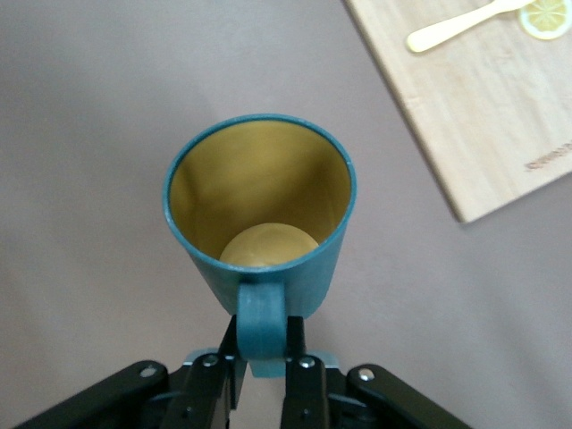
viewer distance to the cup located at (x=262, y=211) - 21.1 cm
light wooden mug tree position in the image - not in view
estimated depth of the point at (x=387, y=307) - 37.8 cm
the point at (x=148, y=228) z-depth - 38.2 cm
